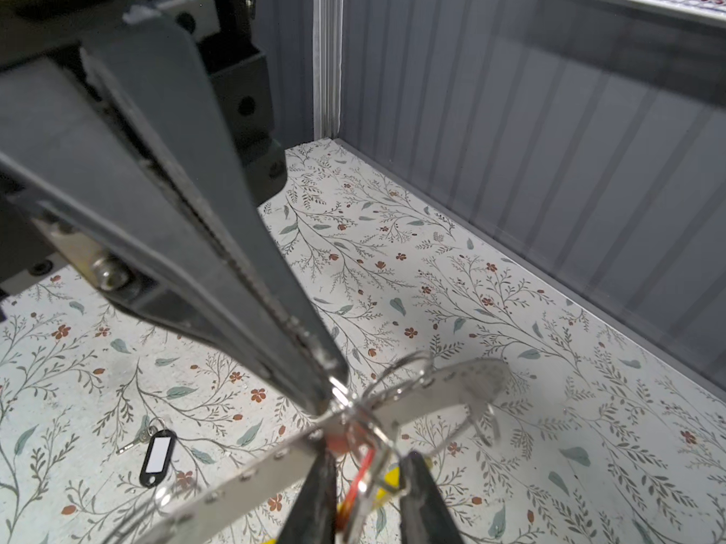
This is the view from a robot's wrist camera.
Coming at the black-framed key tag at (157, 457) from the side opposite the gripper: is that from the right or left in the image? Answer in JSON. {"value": "left"}
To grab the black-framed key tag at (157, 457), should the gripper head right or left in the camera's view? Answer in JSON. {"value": "left"}
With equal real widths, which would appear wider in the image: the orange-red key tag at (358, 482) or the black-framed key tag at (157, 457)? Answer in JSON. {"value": "the orange-red key tag"}
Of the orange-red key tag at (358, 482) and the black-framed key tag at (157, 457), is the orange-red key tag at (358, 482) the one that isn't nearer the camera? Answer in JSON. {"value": "no"}
